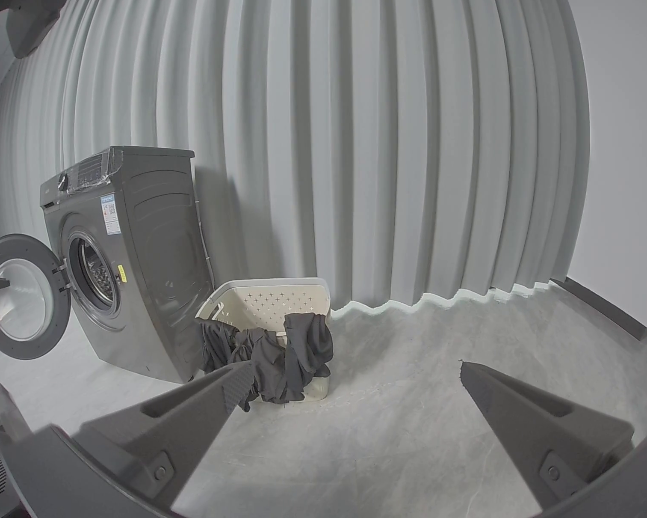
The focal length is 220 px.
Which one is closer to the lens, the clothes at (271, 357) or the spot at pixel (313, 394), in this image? The clothes at (271, 357)
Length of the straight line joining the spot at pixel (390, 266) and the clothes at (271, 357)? 76 cm
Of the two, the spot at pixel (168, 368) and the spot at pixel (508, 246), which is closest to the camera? The spot at pixel (168, 368)
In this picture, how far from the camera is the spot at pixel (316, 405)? 67 cm
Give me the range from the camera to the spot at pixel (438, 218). 101 cm
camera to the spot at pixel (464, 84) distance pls 71 cm
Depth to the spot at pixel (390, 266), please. 110 cm
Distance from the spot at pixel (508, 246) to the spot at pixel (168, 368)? 171 cm
